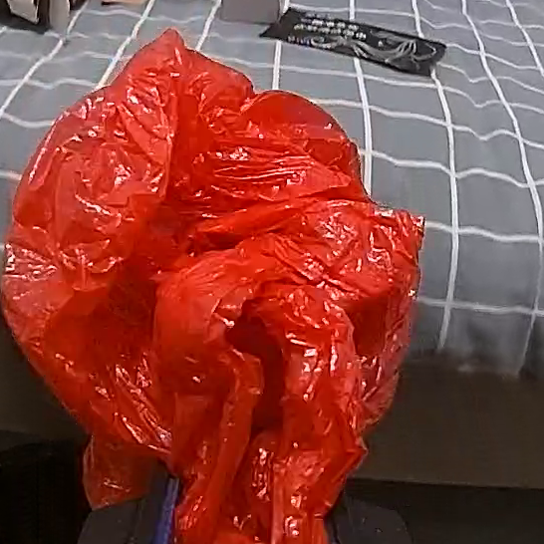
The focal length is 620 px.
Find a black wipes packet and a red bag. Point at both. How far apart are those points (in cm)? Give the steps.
Black wipes packet: pixel (404, 52), depth ≈ 37.2 cm
Red bag: pixel (210, 286), depth ≈ 9.5 cm
Difference across the image ≈ 19.7 cm
Depth difference = 37.2 − 9.5 = 27.7 cm
Distance = √(difference across the image² + depth difference²) = √(19.7² + 27.7²) = 34.0 cm
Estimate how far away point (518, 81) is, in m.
0.379
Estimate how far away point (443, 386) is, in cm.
36.9
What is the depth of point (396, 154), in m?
0.305
